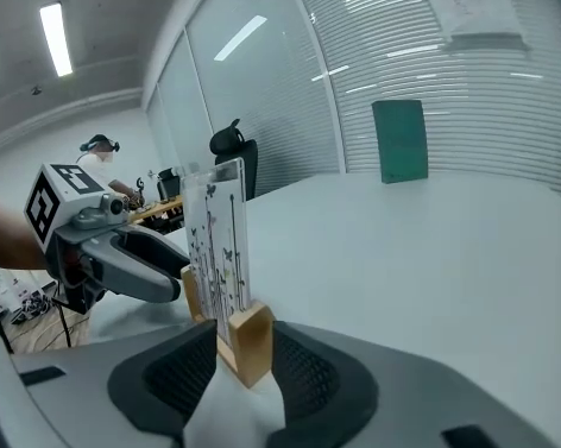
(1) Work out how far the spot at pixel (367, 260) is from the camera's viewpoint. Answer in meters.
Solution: 0.229m
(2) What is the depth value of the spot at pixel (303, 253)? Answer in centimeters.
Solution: 27.6cm
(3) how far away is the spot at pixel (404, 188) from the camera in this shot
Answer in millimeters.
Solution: 488mm
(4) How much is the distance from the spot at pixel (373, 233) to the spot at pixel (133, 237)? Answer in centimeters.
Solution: 34.8cm
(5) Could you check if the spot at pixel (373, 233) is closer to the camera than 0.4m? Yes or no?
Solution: Yes
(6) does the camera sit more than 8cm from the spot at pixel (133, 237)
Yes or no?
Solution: Yes
